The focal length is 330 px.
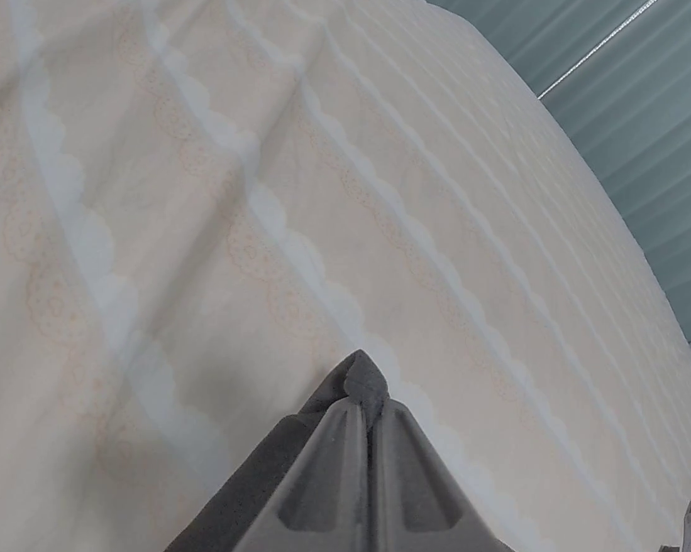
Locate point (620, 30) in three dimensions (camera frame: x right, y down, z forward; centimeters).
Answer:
(96.8, -84.0, 70.6)

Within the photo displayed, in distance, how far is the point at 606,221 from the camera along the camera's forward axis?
0.581 meters

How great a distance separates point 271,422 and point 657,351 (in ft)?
2.265

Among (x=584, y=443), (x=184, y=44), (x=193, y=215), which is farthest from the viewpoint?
(x=584, y=443)

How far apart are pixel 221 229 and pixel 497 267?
0.192 metres

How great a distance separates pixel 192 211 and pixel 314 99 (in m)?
0.122

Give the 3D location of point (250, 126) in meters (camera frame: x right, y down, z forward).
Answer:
(-0.049, -0.075, 0.151)

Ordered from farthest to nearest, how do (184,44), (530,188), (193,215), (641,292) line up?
(641,292)
(530,188)
(184,44)
(193,215)

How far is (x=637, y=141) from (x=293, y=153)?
1.371 m

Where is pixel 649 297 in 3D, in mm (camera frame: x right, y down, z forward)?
(697, 71, 573)

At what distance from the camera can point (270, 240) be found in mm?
137

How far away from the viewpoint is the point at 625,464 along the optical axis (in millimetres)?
229

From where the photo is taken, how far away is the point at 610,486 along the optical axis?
0.660 feet

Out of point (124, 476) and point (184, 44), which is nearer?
point (124, 476)

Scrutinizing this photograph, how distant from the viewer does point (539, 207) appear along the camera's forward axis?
0.337 meters

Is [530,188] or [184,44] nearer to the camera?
[184,44]

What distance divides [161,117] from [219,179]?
0.043m

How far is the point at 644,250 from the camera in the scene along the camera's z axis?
1.014m

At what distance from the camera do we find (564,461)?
182 millimetres

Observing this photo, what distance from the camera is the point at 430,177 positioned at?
226mm

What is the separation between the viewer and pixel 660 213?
91.4cm

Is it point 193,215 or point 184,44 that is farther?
point 184,44
